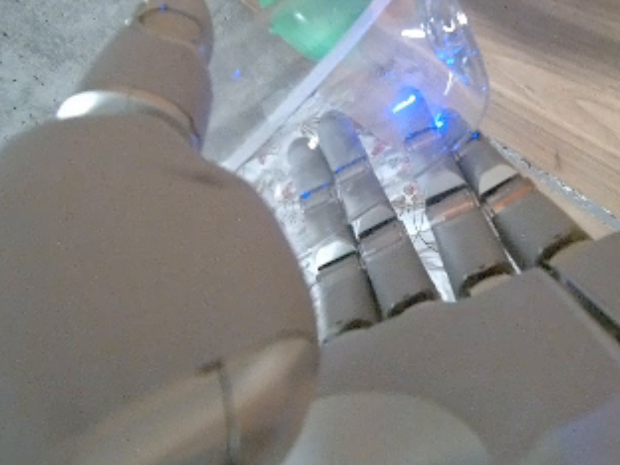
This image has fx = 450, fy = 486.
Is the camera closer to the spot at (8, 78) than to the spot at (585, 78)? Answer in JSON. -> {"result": false}
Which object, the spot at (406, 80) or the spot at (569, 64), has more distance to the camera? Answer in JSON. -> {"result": "spot at (569, 64)"}
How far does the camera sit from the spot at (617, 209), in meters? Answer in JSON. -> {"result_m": 0.238}
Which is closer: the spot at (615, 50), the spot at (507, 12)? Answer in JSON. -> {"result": "spot at (615, 50)"}
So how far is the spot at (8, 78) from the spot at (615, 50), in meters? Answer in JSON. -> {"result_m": 0.891}
